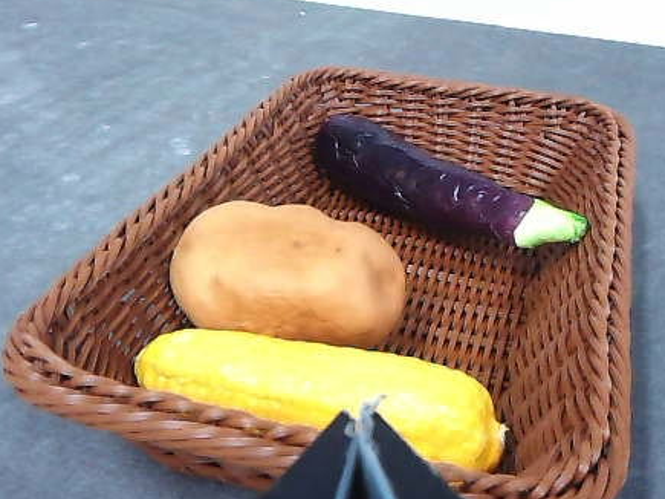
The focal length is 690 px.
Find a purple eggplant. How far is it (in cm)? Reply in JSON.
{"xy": [424, 184], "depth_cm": 33.9}
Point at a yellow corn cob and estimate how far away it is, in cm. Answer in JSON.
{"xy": [324, 388], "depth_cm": 22.1}
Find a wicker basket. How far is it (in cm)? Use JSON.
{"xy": [584, 311], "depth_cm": 24.6}
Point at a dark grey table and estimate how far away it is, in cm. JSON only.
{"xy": [3, 158], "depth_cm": 43.5}
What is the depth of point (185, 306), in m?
0.256
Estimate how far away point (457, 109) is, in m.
0.399
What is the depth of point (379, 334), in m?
0.258
